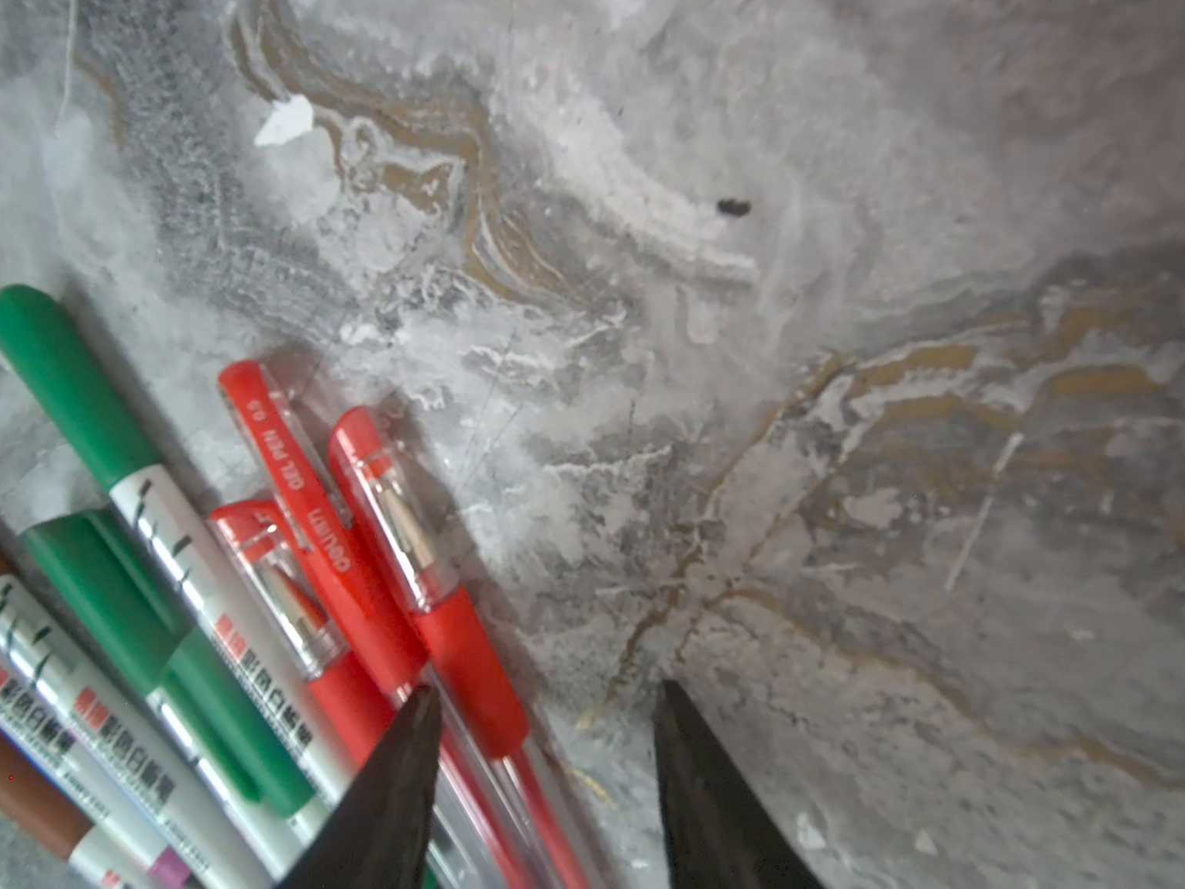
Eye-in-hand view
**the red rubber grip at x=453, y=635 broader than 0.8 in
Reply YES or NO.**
NO

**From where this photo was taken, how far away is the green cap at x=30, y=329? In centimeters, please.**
around 10 cm

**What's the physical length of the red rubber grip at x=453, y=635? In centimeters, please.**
around 3 cm

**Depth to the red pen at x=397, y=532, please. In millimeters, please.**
around 96 mm

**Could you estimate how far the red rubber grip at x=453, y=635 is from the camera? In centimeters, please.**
around 10 cm

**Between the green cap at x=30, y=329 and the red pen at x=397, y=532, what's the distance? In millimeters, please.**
around 84 mm

